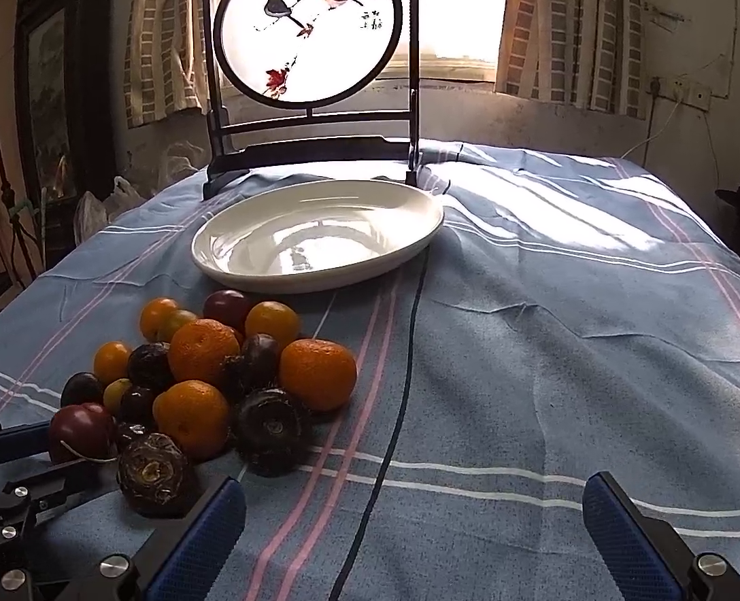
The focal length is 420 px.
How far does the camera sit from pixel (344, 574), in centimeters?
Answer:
14.1cm.
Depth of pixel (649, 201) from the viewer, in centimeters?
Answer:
53.7cm.
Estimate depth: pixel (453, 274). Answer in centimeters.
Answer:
36.0cm.
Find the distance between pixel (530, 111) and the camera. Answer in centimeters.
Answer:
115.0cm.
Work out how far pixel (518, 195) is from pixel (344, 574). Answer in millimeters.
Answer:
545mm.
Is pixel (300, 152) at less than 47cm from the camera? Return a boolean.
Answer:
False
